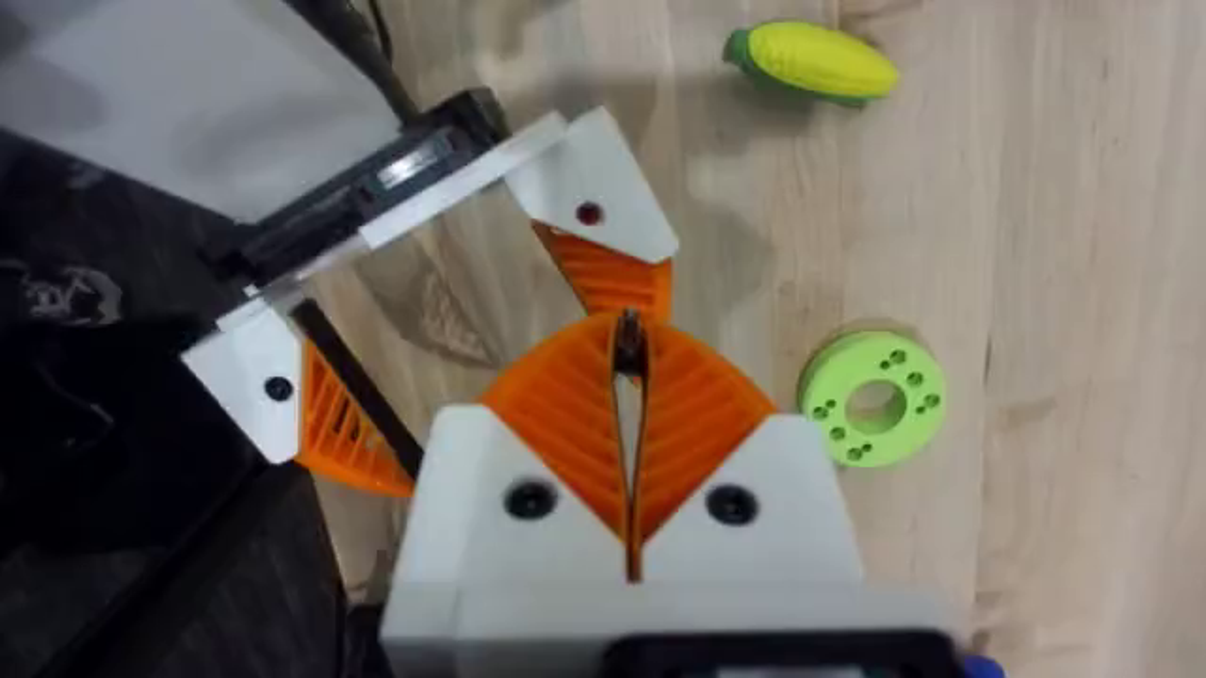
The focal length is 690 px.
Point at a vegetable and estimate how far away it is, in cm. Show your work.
Pixel: (813, 61)
Endpoints: (729, 36), (896, 82)
Apparent size = √((896 - 729)² + (82 - 36)²) = 173 px
Real size ≈ 9.1 cm
Distance = focal length · real size / apparent size = 690 · 9.1 / 173 = 36.3 cm
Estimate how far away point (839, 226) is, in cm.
40.8
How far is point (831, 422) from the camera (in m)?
0.425
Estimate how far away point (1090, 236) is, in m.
0.409
